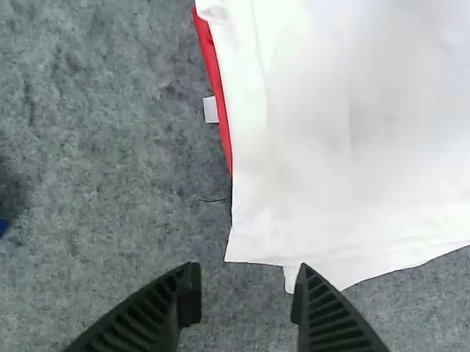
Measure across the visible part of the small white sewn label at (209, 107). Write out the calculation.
Physical span ≈ 1.5 cm
Edges: (208, 97), (212, 123)
Apparent span = √((212 - 208)² + (123 - 97)²) = 26 px
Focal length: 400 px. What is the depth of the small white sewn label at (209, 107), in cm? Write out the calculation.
Distance = focal length · physical span / apparent span = 400 · 1.5 / 26 = 23.1 cm
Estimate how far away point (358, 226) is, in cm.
19.6
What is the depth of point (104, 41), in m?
0.227
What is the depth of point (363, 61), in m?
0.172
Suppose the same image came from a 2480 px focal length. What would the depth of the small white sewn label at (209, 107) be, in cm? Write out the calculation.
Distance = focal length · physical span / apparent span = 2480 · 1.5 / 26 = 143.1 cm
